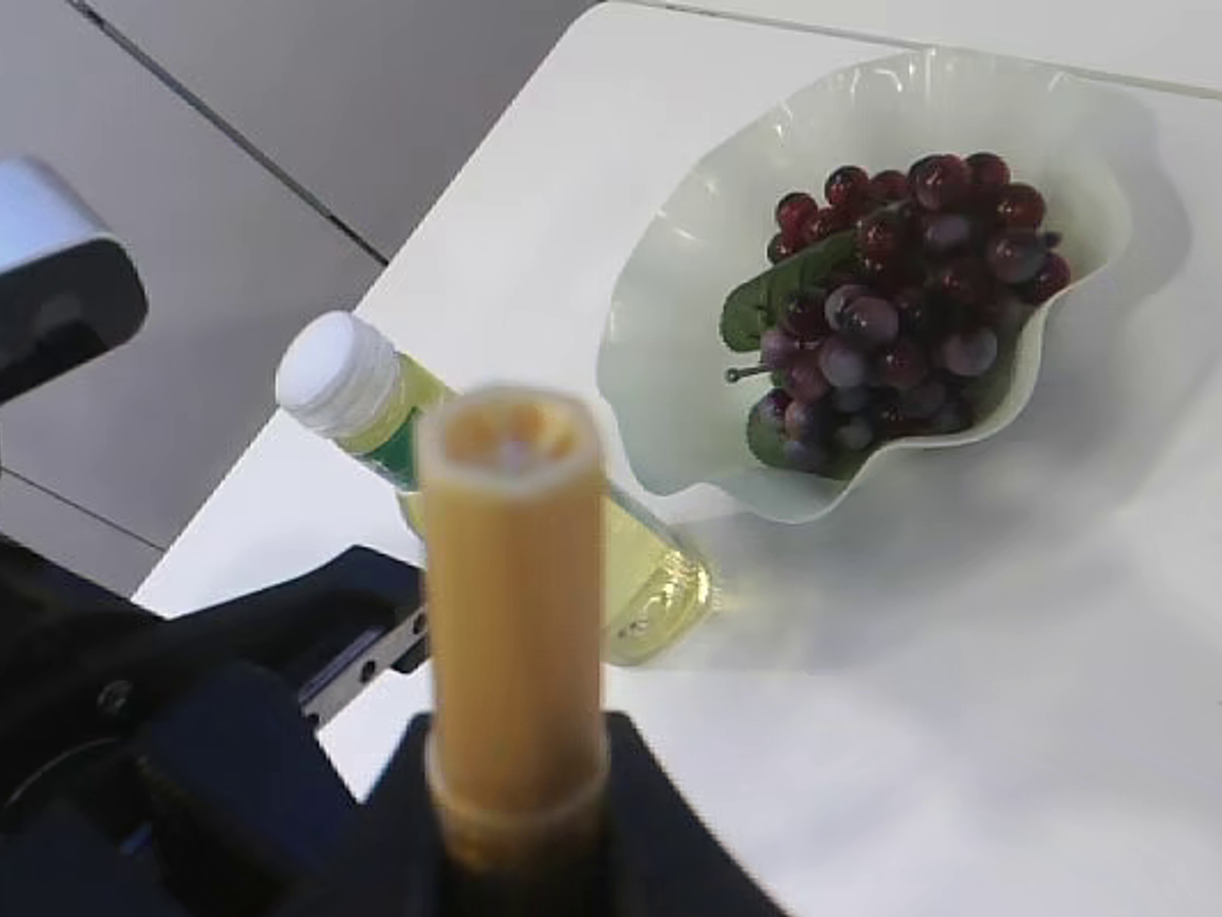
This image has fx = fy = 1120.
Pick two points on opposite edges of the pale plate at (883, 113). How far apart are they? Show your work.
Real size ≈ 21.8 cm
Edges: (606, 399), (1105, 163)
Apparent size = √((1105 − 606)² + (399 − 163)²) = 552 px
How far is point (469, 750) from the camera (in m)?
0.08
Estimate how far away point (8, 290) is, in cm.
16.7
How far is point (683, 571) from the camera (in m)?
0.49
